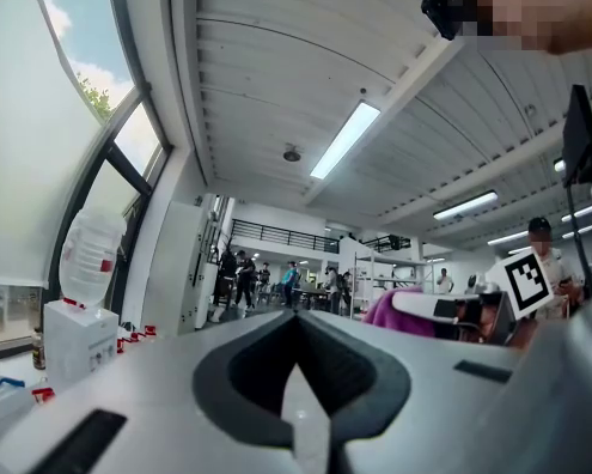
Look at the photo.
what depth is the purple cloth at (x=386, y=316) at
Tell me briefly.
I'd estimate 0.21 m.
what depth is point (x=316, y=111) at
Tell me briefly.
I'd estimate 1.65 m.
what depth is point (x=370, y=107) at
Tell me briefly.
I'd estimate 1.16 m.
